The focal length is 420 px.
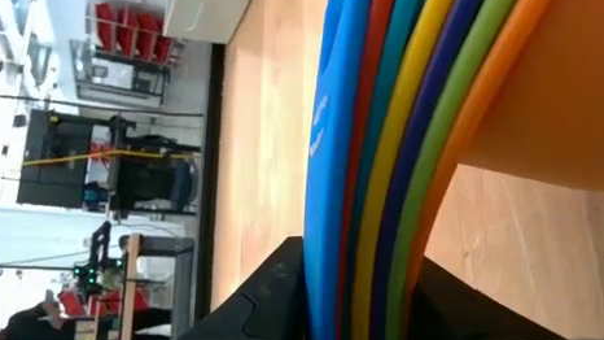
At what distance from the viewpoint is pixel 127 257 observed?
2513 mm

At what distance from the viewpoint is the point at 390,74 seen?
0.06 metres

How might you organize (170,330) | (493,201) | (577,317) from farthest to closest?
(170,330)
(493,201)
(577,317)

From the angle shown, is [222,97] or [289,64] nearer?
[289,64]

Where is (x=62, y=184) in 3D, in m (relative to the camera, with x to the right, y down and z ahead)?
(-1.497, 0.095, 2.623)

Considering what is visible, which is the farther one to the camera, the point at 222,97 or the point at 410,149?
the point at 222,97

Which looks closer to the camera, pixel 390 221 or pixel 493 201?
pixel 390 221

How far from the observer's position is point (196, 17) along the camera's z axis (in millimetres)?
506

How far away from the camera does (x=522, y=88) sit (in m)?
0.07

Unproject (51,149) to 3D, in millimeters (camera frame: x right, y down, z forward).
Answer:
(-1544, -122, 2587)

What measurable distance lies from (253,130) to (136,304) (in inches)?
104.55

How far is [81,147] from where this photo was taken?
8.735ft

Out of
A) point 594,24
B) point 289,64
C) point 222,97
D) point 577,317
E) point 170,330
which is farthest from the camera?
point 170,330

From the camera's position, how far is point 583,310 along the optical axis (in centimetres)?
10.6

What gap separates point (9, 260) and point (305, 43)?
3632mm

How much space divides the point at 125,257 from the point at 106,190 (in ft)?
1.56

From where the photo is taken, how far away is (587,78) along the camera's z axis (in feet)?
0.22

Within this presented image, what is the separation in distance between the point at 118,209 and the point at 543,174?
121.62 inches

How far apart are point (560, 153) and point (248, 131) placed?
35.9 cm

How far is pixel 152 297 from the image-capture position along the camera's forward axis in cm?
274.0

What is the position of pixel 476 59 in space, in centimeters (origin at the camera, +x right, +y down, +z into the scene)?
(2.4, -1.5, 5.8)

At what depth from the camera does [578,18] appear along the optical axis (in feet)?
0.20

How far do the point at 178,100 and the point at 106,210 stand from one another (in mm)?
2343
